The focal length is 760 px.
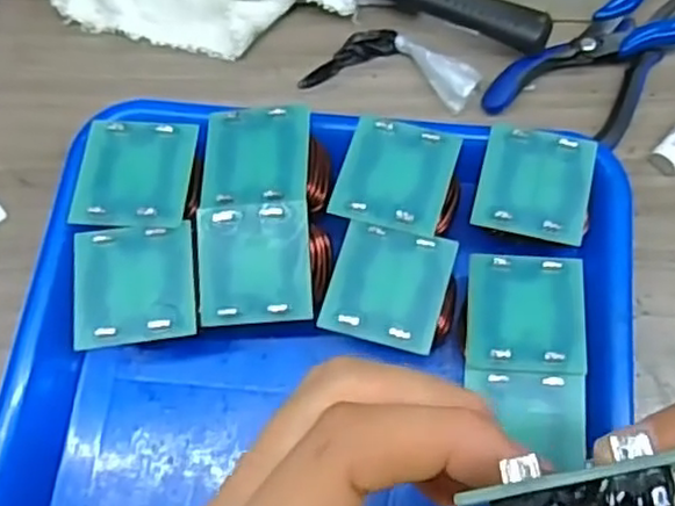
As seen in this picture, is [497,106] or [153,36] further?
[153,36]

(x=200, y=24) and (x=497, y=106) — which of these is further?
(x=200, y=24)

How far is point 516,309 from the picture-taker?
0.944 feet

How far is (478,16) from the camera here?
13.96 inches

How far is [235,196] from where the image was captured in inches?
12.57

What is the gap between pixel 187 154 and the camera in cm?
32.9

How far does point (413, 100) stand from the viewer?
37.7cm

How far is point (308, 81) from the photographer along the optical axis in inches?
15.03

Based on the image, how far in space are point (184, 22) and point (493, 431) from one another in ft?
1.048

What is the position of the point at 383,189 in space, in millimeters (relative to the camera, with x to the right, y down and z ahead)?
(21, -27, 311)

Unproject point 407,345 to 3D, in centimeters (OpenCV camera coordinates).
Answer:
(2.8, 3.4, 29.1)

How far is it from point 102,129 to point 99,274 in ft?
0.205

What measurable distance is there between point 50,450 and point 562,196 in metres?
0.234

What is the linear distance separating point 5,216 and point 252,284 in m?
0.148

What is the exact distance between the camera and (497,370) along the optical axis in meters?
0.280

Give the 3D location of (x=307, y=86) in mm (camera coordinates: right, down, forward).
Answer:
(-13, -85, 383)

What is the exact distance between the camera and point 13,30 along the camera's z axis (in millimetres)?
416

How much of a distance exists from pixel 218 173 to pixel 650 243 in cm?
19.5

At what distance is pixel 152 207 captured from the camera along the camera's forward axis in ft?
1.045

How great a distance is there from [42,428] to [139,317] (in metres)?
0.068
